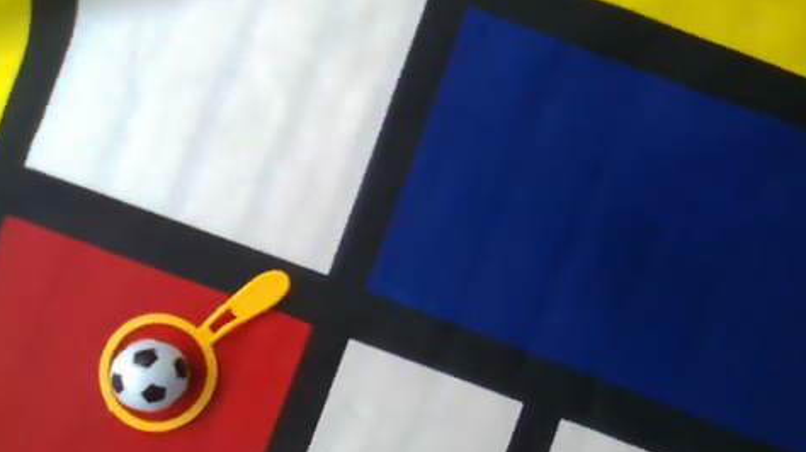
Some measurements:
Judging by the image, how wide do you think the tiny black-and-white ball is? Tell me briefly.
Somewhere near 3.5 cm.
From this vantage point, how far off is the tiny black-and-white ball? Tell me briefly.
37.0 cm, roughly.
